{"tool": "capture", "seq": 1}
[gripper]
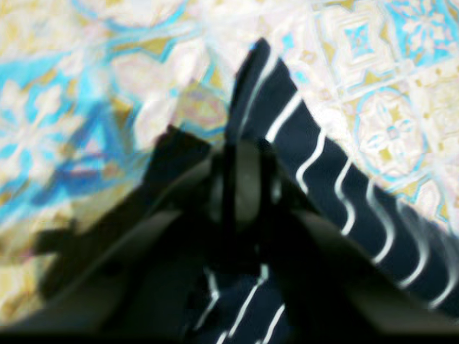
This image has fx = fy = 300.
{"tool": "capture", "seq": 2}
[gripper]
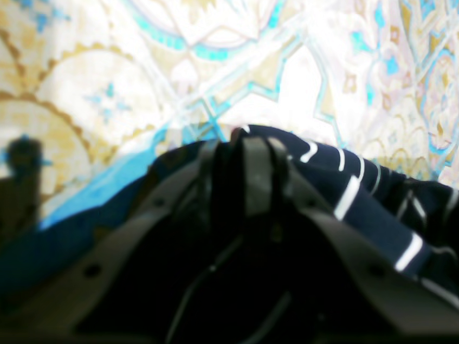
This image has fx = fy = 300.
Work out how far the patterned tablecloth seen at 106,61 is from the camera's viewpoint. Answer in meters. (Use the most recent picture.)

0.089 m

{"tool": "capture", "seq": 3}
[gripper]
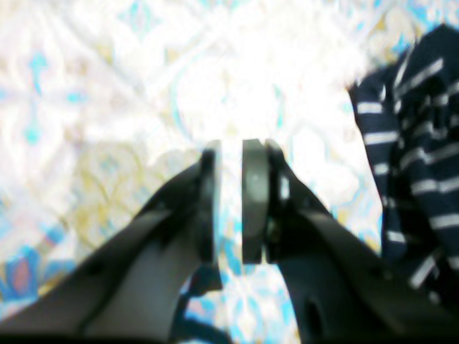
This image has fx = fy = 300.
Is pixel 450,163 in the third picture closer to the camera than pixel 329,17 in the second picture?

no

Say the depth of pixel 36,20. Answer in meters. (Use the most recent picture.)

0.193 m

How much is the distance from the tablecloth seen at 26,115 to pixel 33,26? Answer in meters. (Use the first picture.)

0.053 m

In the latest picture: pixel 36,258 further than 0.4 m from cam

no

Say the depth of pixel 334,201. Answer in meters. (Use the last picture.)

0.214 m

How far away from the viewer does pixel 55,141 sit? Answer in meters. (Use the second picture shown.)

0.084 m

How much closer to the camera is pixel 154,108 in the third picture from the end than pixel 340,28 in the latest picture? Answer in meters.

0.042 m

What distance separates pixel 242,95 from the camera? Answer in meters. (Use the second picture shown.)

0.118 m

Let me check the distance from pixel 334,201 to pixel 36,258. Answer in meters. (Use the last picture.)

0.193 m

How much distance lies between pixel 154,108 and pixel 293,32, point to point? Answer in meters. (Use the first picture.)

0.124 m

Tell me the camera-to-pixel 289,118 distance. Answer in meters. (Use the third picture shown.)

0.221 m

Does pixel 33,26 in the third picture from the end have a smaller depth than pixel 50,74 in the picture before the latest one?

no

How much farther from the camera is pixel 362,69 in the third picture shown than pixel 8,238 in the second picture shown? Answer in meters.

0.159 m

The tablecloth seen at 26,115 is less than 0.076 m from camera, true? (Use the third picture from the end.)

no

